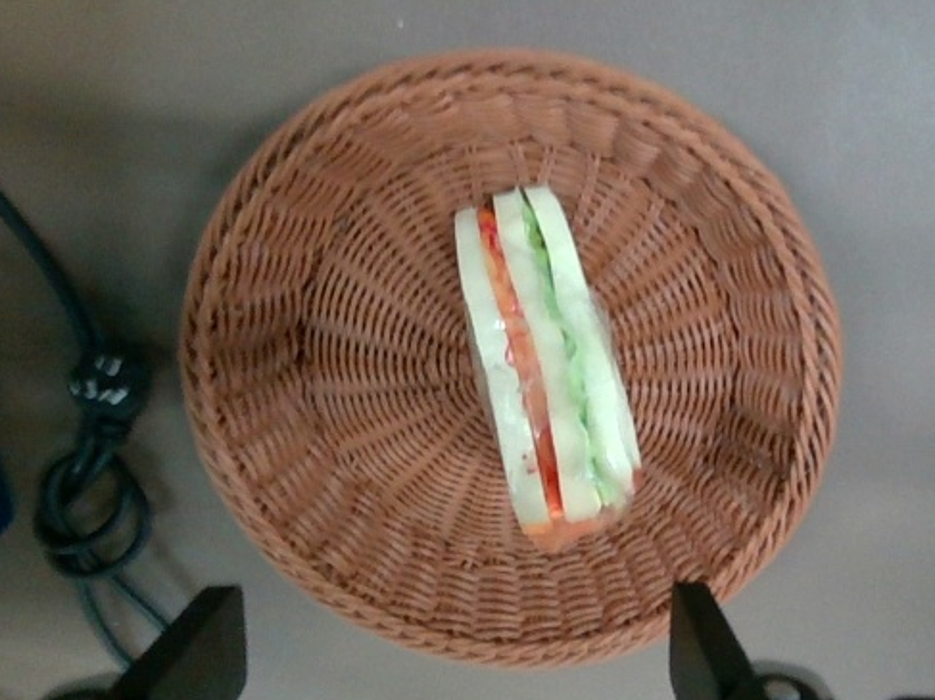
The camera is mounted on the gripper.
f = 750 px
> What's the actual width across the round reddish-brown basket? Answer in a sentence.
To fit around the round reddish-brown basket, the fingers should spread 289 mm.
